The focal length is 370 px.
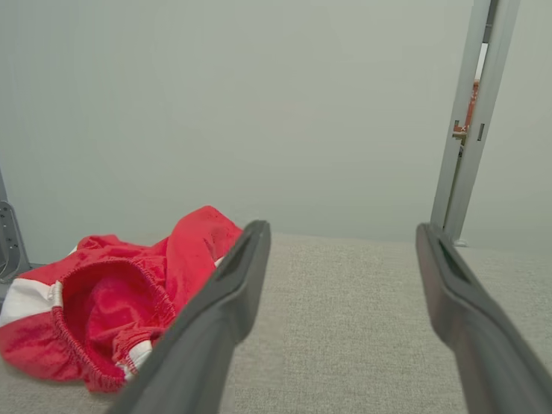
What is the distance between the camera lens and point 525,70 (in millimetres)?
630

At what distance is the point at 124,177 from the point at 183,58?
0.970 ft

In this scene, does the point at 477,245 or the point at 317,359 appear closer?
the point at 317,359

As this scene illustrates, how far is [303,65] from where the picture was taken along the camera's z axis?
0.704 m

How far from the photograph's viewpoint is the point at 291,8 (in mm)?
673

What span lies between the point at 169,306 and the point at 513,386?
0.273m

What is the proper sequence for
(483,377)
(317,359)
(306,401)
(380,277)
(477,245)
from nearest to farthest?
1. (483,377)
2. (306,401)
3. (317,359)
4. (380,277)
5. (477,245)

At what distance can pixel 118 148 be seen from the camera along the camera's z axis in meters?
0.836

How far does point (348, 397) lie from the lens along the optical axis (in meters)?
0.256

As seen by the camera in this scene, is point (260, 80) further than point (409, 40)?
Yes

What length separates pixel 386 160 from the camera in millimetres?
742

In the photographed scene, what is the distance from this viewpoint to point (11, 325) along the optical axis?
29.8cm

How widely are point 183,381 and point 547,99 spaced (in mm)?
827

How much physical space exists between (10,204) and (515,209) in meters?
1.162

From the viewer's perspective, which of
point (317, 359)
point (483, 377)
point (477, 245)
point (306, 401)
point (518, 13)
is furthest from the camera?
point (477, 245)

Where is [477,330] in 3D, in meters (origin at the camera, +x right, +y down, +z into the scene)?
(0.040, 0.025, 0.067)

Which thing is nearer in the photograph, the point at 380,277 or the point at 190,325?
the point at 190,325

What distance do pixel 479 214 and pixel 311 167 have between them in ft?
1.264

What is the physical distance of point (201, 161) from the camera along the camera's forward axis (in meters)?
0.814

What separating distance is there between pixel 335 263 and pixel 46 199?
77.4 centimetres

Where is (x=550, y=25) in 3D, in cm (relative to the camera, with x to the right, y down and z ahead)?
(50.1, -33.5, 59.6)

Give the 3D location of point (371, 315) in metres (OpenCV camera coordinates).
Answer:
(0.091, 0.103, 0.335)

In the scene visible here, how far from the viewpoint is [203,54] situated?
73.1 centimetres
